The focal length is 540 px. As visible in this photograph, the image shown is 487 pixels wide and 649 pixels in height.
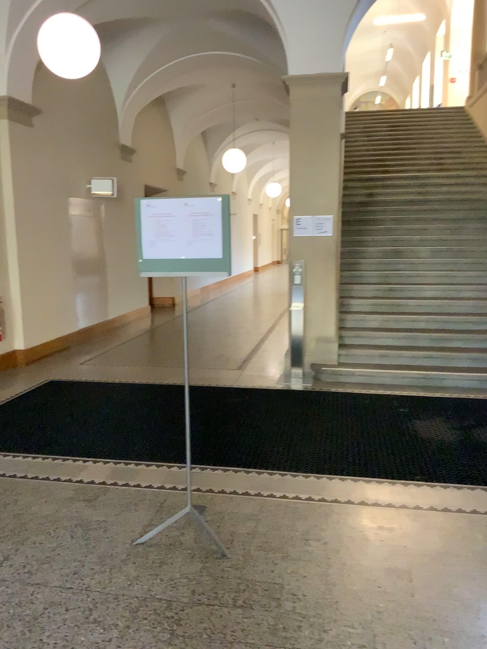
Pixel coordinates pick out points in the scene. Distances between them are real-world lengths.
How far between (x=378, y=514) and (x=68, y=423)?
2741mm

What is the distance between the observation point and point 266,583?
2.51 meters

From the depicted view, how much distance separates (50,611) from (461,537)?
2.07 metres

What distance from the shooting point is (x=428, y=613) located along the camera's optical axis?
231 cm

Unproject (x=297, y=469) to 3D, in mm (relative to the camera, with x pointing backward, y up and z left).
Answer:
(-3732, -1046, -374)

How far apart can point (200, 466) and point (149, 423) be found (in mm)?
997

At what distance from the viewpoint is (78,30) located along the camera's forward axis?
171 inches

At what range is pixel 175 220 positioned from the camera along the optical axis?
8.93 ft

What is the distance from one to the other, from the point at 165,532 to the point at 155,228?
5.36 ft

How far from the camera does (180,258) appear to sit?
2.73 meters

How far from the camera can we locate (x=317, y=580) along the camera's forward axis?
99.6 inches

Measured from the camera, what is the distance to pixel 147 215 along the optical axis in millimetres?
2750

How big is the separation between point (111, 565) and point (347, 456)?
1901mm

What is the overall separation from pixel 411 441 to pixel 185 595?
236 cm

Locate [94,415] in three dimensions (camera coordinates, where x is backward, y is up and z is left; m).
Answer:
(-4.82, -0.88, 1.32)

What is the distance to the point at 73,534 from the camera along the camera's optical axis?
2.93 metres

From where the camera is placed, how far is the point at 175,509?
3.19 m

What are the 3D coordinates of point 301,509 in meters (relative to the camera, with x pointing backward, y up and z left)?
(-3.19, -1.13, -0.35)
